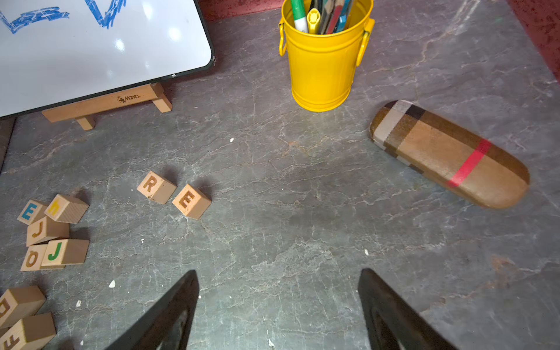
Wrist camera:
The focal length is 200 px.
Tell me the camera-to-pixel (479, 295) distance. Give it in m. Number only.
0.197
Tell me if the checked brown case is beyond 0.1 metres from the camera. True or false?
true
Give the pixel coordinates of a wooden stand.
(106, 104)
